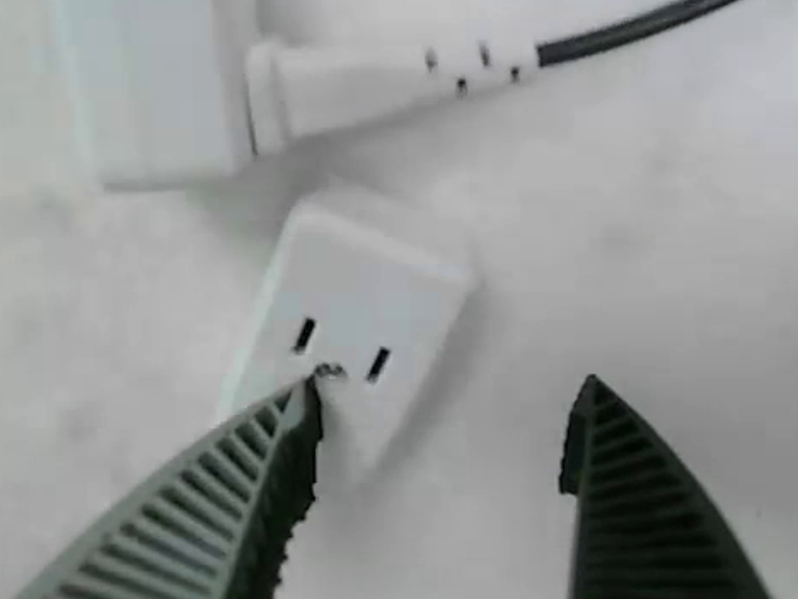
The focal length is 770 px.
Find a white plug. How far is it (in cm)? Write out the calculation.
Position in the image: (369, 282)
Opposite edges: (262, 293), (429, 375)
Size in pixels = sqrt((429 - 262)^2 + (375 - 293)^2) = 186 px
Physical size: about 3.2 cm
Distance = focal length * physical size / size in pixels = 770 * 3.2 / 186 = 13.2 cm
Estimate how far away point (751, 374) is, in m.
0.133
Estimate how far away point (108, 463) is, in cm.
13.9
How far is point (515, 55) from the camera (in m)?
0.106
